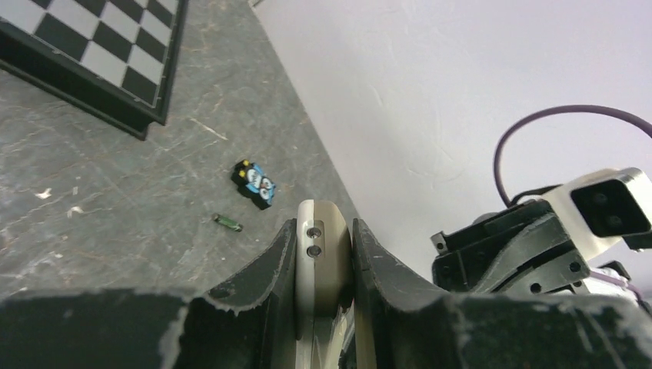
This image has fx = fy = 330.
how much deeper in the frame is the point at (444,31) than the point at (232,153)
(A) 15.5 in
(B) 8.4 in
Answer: B
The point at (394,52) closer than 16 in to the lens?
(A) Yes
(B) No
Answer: B
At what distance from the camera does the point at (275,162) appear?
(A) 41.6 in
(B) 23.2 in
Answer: B
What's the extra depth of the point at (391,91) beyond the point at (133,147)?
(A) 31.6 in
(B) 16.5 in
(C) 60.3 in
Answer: B
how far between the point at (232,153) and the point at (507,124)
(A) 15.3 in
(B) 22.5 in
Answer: B
